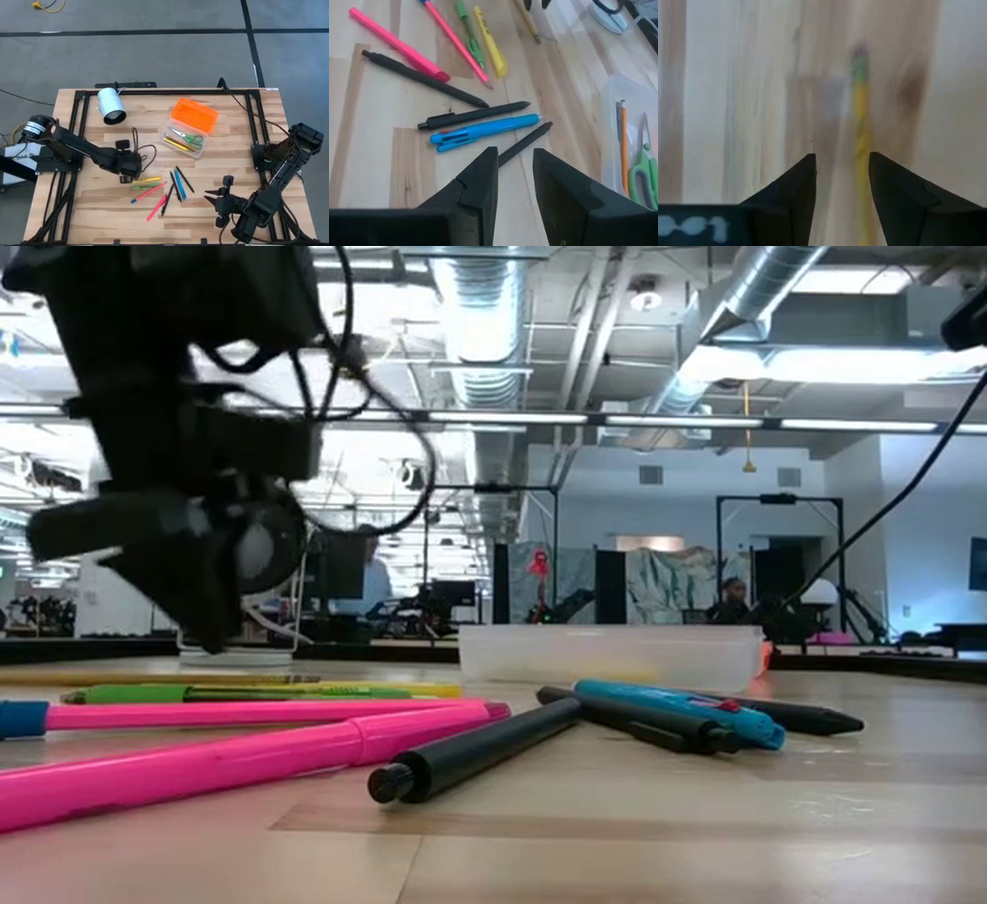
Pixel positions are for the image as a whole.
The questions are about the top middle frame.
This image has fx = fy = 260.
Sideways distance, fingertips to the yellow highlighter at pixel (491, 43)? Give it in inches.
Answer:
It's 0.5 in left.
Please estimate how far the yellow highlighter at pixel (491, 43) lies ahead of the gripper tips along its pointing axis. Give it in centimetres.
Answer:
The yellow highlighter at pixel (491, 43): 26.9 cm.
